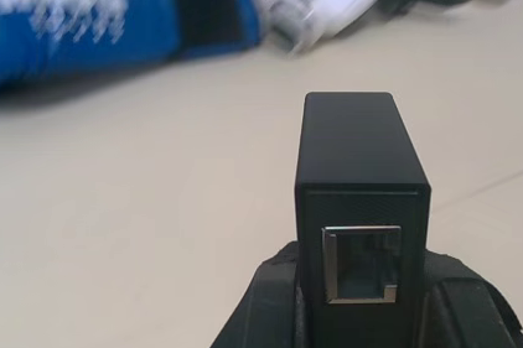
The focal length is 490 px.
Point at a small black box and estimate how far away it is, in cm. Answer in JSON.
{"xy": [361, 187], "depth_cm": 7.0}
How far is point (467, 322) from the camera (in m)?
0.07
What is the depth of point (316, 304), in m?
0.08
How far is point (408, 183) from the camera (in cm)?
7.0
